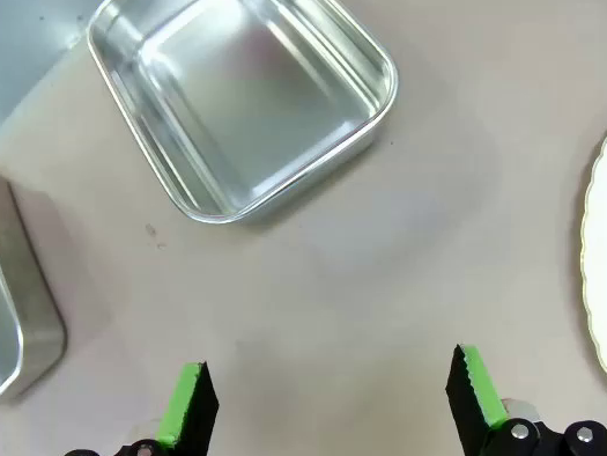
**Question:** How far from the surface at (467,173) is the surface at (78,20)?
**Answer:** Roughly 1.817 m in a straight line.

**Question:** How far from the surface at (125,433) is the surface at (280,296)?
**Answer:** Roughly 0.148 m in a straight line.

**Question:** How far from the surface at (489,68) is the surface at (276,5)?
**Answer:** Roughly 0.148 m in a straight line.

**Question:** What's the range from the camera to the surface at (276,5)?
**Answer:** About 0.262 m from the camera.

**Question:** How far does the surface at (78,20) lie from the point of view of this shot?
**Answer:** It's roughly 1.448 m from the lens.

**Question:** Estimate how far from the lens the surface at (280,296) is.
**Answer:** Roughly 0.241 m.

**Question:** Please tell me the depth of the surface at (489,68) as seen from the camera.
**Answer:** That's 0.238 m.

